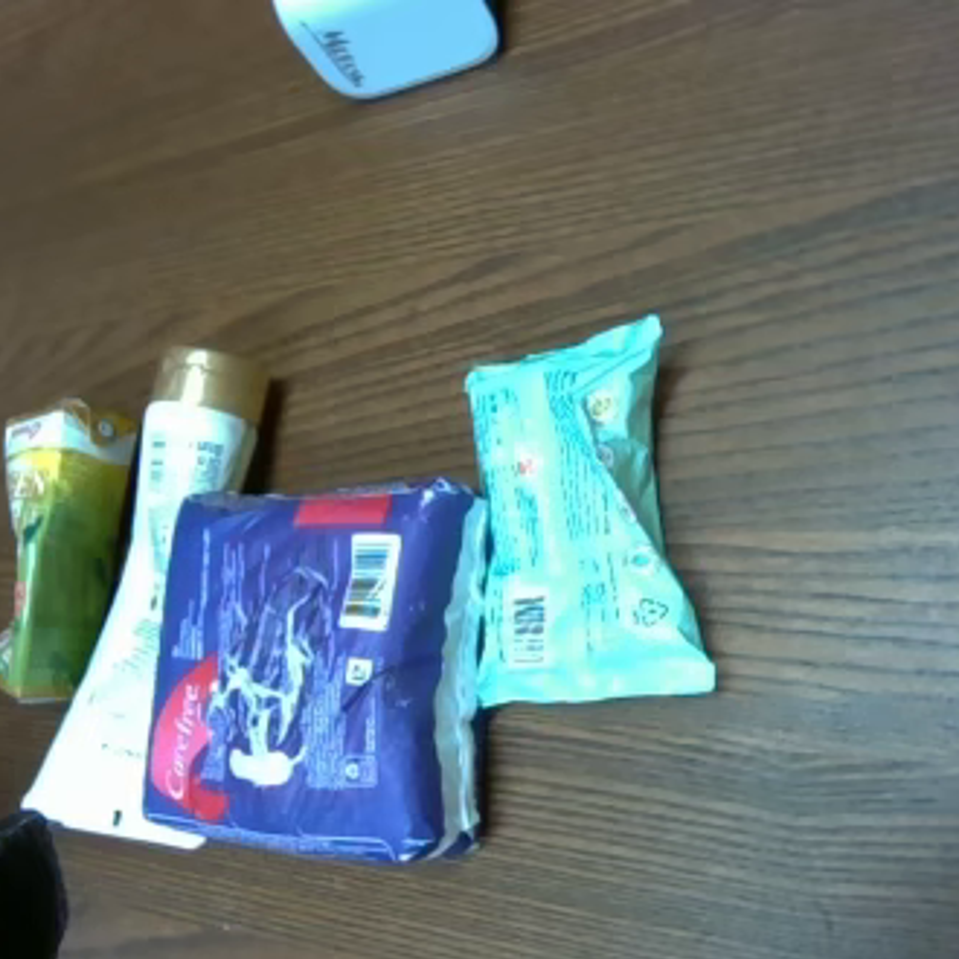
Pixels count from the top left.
- How big is the gap between the gripper tips and the white squeeze tube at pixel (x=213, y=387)?
- The white squeeze tube is 34.1 cm away.
- Robot, how far forward along the gripper's axis is the mint-green packet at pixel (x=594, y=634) from your fingertips?
- That'd be 20.1 cm.
- Current distance from fingertips to the purple pack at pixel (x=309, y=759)?
- Close to 23.5 cm.
- What's the approach-axis offset to the small barcode at pixel (x=376, y=547) from the fingertips?
- 21.7 cm along the approach axis.
